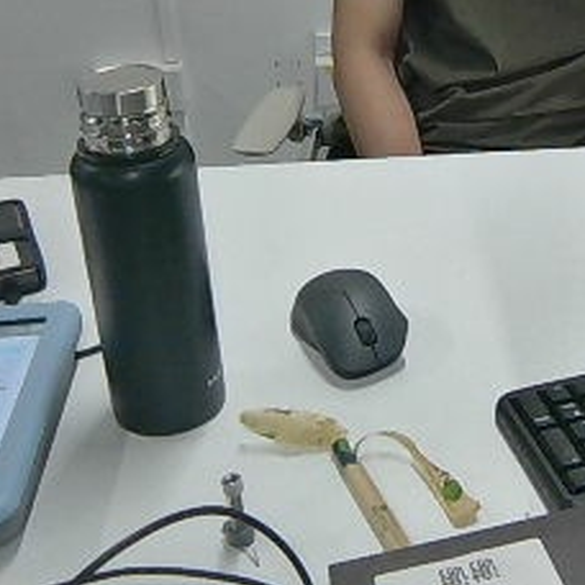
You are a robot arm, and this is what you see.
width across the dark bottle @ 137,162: 0.069 metres
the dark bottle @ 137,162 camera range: 0.667 metres
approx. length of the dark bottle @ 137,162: 0.230 metres
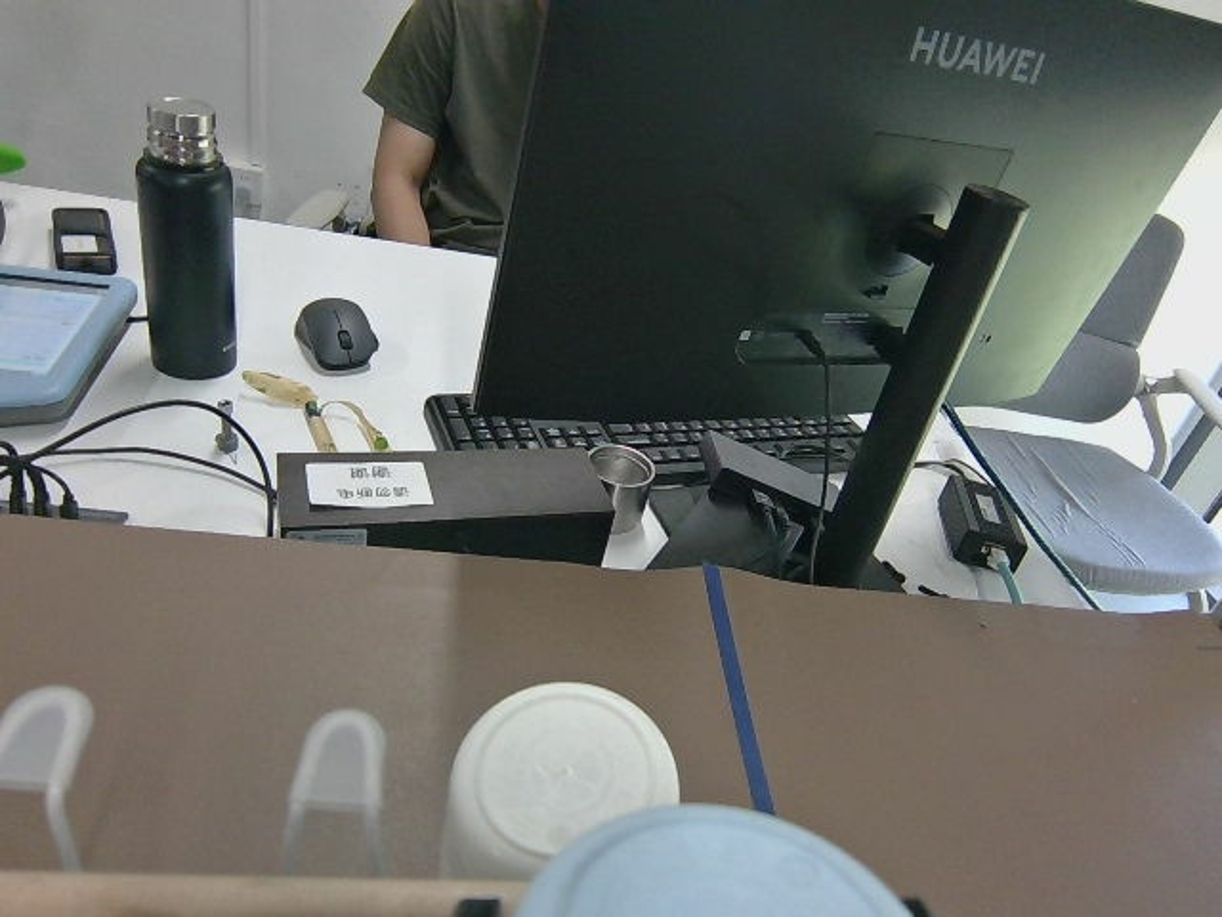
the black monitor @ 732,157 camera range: 0.509 metres
